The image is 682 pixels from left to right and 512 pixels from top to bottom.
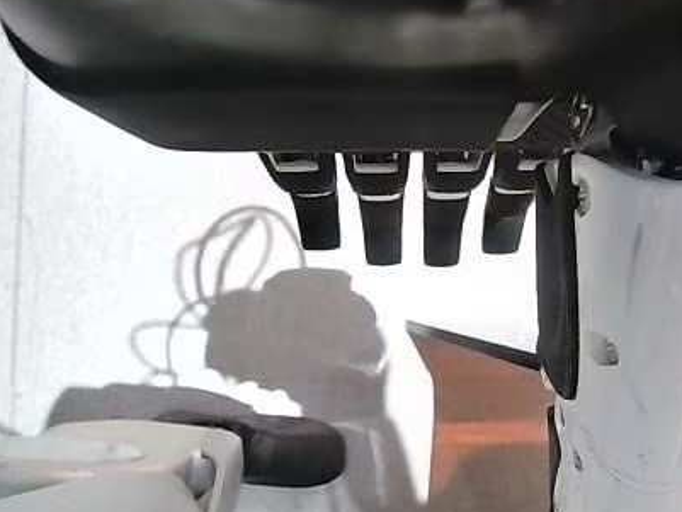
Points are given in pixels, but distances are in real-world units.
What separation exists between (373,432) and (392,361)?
7.2 centimetres

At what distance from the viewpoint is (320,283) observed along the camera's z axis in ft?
1.824

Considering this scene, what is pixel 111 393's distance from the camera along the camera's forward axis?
1.679ft

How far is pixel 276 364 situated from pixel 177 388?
0.089 m

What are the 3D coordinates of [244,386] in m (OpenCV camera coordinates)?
(-0.089, 0.124, 0.524)

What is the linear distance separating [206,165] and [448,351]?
11.92 inches

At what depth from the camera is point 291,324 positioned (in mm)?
543

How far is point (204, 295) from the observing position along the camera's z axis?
539mm

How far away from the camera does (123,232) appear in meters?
0.544

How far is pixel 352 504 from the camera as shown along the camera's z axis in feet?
1.677

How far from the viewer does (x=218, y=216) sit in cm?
55.9

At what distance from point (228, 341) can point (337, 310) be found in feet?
0.349

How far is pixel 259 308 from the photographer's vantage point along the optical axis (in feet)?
1.780

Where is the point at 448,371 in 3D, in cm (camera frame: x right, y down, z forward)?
(11.0, 11.9, 54.9)

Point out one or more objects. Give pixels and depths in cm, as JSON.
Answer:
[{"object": "stand", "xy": [490, 456], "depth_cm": 53.2}]
